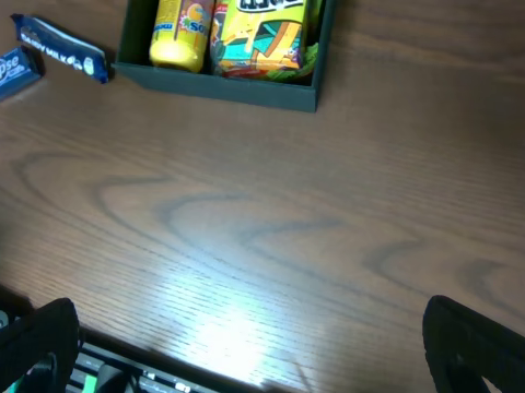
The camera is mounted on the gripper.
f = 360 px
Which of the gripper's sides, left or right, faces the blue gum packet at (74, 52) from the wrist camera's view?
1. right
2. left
2
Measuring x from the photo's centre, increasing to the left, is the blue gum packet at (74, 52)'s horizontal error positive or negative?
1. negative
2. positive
2
